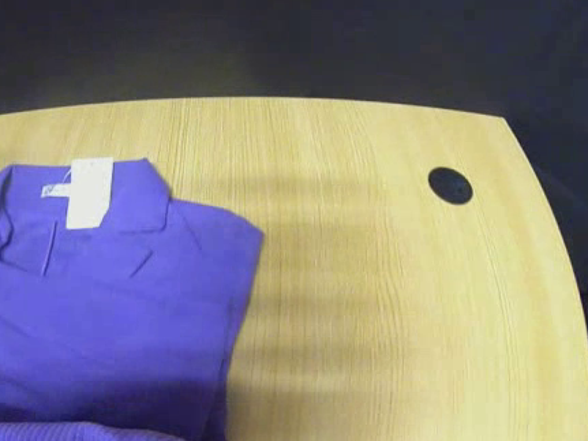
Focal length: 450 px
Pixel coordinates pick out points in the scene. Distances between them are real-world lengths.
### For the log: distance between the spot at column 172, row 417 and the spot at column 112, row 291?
roughly 14.3cm

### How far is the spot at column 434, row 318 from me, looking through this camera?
roughly 38.9cm

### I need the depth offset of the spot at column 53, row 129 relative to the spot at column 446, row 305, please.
roughly 10.1cm

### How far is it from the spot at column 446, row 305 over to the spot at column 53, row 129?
roughly 51.8cm

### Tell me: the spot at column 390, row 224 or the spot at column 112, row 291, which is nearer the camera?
the spot at column 112, row 291

